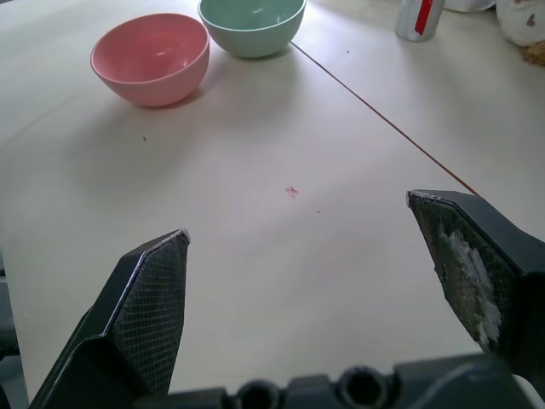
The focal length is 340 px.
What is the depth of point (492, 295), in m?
0.065
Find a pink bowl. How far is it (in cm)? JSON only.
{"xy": [152, 58], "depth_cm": 41.7}
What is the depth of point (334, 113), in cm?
35.8
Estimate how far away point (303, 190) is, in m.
0.301
